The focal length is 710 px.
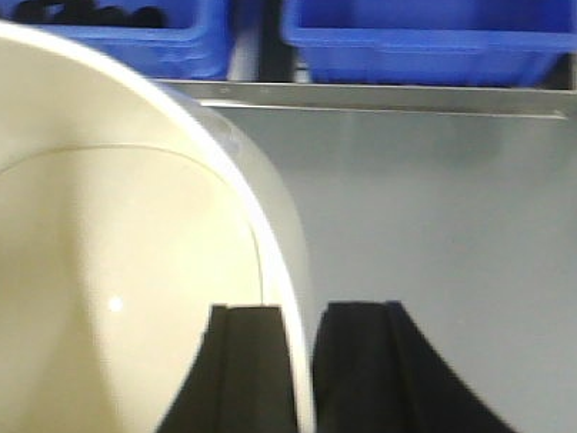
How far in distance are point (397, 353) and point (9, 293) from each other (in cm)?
11.4

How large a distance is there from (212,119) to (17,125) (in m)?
0.054

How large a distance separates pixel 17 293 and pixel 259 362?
9.9 cm

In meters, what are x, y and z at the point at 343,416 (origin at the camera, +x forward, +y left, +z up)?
(0.088, -0.007, -0.024)

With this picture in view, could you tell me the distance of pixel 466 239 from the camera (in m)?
0.994

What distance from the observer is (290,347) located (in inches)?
4.00

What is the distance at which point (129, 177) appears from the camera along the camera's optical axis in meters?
0.169

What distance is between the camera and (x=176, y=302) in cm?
17.2

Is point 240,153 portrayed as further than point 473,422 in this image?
Yes

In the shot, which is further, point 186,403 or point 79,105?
point 79,105

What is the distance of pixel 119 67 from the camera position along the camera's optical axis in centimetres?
10.9

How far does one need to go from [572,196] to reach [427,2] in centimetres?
34.1

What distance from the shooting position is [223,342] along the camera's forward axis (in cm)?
10.2

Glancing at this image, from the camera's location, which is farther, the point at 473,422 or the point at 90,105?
the point at 90,105

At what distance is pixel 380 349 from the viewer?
99 millimetres

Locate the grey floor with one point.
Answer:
[463, 273]

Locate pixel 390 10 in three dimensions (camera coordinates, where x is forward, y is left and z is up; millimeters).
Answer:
(981, -145, 292)

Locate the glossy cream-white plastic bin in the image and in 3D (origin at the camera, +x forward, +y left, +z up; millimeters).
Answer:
[36, 273], at (174, 61, -14)

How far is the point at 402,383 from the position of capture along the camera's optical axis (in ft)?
0.298
